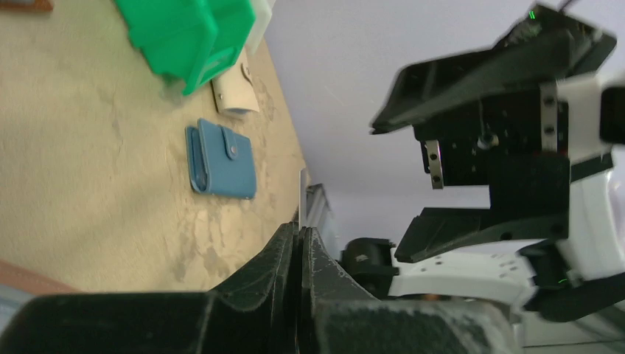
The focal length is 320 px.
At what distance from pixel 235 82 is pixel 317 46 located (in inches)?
12.22

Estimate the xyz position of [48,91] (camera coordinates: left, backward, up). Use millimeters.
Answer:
(166, -193, 54)

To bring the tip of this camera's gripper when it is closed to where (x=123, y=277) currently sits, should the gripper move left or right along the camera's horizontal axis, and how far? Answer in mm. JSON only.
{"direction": "left", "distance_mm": 127}

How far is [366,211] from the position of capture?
76.9 cm

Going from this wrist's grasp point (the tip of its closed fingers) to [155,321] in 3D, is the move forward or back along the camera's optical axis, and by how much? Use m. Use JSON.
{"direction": "back", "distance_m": 0.117}

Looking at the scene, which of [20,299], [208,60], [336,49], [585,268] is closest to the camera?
[20,299]

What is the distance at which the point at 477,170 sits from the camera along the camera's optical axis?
0.841 feet

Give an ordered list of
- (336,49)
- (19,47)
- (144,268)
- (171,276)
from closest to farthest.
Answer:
(19,47)
(144,268)
(171,276)
(336,49)

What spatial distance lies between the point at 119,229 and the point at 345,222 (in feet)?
2.01

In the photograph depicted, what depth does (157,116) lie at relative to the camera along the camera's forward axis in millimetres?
282

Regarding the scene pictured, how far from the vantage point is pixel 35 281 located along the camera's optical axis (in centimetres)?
15.8

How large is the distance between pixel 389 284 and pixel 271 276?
389 mm

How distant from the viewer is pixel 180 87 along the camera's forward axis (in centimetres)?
32.4

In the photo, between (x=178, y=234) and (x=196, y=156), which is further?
(x=196, y=156)

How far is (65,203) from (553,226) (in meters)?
0.33

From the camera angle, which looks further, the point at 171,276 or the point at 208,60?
the point at 208,60

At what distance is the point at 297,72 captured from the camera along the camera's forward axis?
2.199ft

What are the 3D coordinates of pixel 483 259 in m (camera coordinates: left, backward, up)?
(-0.242, -0.458, -0.117)

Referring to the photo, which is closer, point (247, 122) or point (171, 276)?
point (171, 276)

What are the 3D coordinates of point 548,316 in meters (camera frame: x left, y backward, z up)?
(-0.321, -0.435, -0.189)

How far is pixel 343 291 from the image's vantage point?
74 mm

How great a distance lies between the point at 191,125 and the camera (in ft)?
1.07

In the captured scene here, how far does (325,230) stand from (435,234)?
0.51m

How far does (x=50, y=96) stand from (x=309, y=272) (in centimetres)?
20.9

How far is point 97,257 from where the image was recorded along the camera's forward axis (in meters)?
0.20

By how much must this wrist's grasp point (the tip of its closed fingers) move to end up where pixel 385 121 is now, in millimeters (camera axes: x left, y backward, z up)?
(-48, -36, 58)

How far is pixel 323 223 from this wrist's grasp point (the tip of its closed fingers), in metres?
0.59
